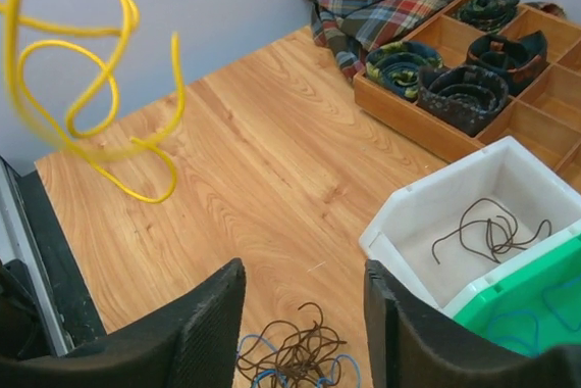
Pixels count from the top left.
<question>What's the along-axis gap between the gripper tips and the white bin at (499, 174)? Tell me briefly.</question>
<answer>Roughly 250 mm ahead of the tips.</answer>
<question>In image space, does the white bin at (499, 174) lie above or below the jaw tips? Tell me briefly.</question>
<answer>In the picture, the white bin at (499, 174) is above the jaw tips.</answer>
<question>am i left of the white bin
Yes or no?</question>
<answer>Yes.</answer>
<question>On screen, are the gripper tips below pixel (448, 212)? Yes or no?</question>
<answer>Yes.</answer>
